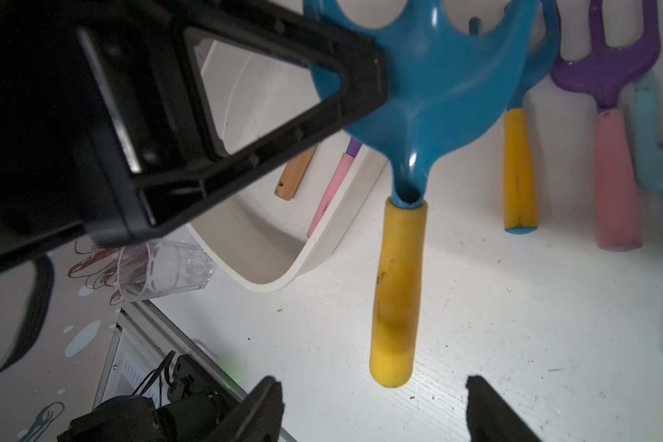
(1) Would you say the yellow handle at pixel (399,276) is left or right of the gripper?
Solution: right
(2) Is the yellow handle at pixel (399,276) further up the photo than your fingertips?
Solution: yes
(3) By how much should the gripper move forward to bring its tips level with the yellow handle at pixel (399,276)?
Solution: about 1.0 in
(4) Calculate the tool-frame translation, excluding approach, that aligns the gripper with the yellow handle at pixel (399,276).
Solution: 0.5 in to the right / 1.1 in up
